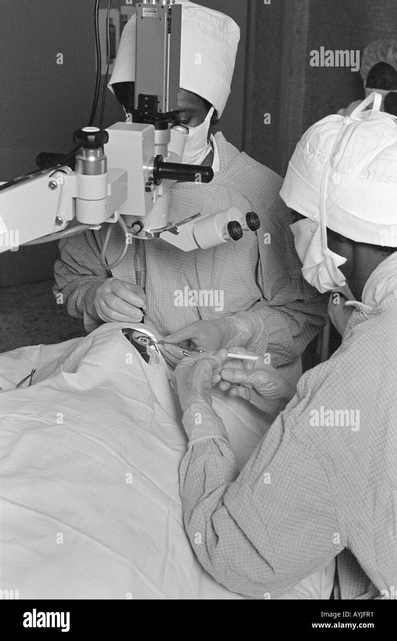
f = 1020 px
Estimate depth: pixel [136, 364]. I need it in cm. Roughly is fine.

Around 189cm

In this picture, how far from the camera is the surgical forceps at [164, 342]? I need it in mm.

Around 2009mm

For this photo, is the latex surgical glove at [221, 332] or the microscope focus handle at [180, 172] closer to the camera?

The microscope focus handle

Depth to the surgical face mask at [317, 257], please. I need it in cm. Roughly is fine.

Around 175cm

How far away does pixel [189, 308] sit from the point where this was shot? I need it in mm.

Around 2156mm

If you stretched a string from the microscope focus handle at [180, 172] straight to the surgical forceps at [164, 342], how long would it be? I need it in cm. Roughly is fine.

Around 50cm

